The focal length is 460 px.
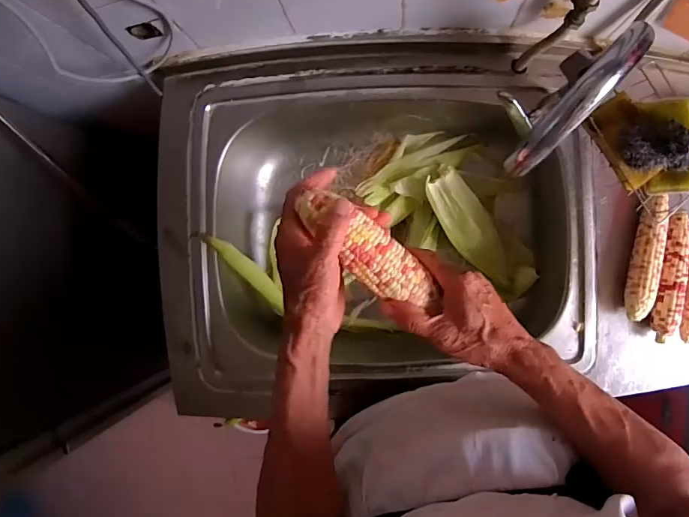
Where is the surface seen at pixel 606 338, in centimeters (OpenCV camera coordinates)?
(38.5, 12.2, 60.1)

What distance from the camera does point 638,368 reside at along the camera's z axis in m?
0.589

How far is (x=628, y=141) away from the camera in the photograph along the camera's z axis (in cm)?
42.1

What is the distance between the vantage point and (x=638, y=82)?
0.459m

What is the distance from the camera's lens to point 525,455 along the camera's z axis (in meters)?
0.368

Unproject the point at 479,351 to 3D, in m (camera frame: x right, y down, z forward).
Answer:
(0.119, 0.084, 0.395)

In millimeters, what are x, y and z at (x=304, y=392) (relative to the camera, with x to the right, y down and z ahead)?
(-40, 121, 411)

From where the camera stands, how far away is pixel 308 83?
0.637 m

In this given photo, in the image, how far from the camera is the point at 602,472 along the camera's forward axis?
35.0 centimetres

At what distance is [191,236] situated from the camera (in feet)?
2.180

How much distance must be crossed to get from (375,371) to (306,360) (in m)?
0.264

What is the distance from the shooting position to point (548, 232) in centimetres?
68.8

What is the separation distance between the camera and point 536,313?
0.667 metres
